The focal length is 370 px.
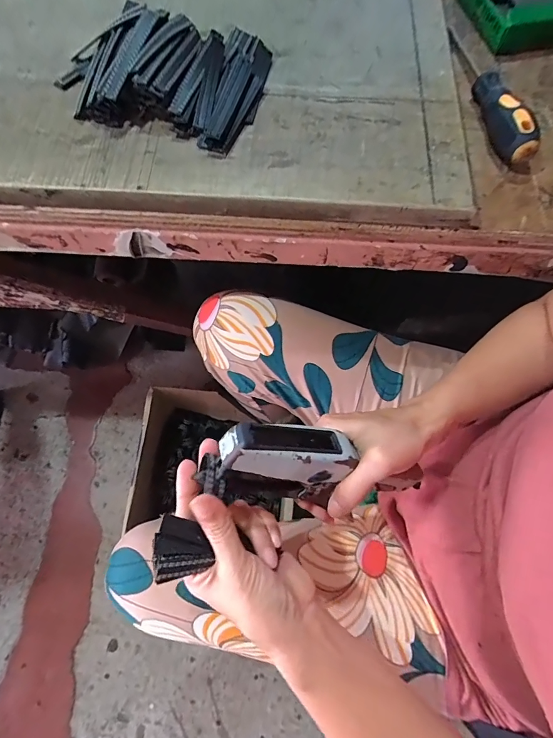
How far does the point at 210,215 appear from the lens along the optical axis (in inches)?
12.91

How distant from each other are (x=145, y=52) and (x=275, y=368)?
31.8 centimetres

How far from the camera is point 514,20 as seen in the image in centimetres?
39.2

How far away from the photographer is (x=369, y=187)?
31.6 centimetres

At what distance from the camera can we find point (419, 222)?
328 mm

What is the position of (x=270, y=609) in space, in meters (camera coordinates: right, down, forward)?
(-0.004, 0.155, 0.240)

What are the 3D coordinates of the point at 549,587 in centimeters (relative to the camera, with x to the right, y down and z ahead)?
(16.7, 13.4, 22.9)

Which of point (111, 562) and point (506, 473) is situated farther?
point (111, 562)

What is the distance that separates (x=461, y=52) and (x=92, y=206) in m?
0.426

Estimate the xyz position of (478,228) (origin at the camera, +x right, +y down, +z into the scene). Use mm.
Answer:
(183, -128, 333)

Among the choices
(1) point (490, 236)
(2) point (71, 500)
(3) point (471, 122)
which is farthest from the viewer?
(2) point (71, 500)

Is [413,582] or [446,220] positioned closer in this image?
[446,220]

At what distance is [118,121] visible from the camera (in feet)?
1.069

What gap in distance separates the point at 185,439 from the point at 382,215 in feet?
2.629

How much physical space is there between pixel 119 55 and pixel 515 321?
439 mm

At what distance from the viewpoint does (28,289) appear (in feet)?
1.516

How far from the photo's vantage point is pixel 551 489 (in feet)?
0.840

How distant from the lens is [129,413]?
1.111 metres

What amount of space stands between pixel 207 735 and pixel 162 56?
4.119 feet

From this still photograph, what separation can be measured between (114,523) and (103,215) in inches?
35.99

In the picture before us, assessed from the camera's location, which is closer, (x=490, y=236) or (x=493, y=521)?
(x=493, y=521)

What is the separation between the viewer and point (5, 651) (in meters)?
0.903

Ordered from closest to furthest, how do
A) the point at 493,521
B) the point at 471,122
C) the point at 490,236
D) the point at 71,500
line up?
the point at 493,521 < the point at 490,236 < the point at 471,122 < the point at 71,500
